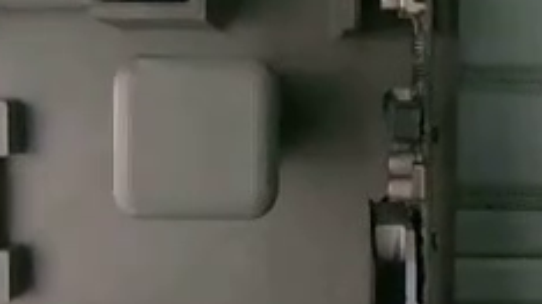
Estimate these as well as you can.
- Give your best guess for how wide the grey moulded block at (x=193, y=117) is. Use a full sentence.
- The span of the grey moulded block at (x=193, y=117) from edge to edge is 0.029 m.
- Where along the depth axis is the grey moulded block at (x=193, y=117), counting from the camera? Use a full sentence.
- The grey moulded block at (x=193, y=117) sits 0.160 m from the camera.
